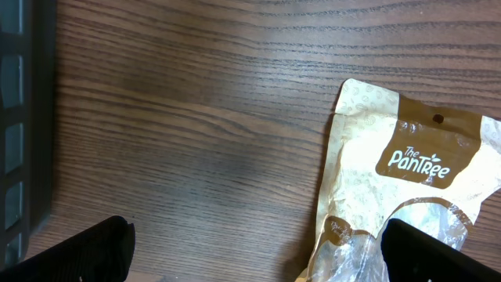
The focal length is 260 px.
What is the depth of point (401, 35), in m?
0.180
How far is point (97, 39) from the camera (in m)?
0.172
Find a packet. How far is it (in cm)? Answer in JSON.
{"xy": [412, 163], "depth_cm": 19.4}
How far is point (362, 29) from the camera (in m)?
0.178
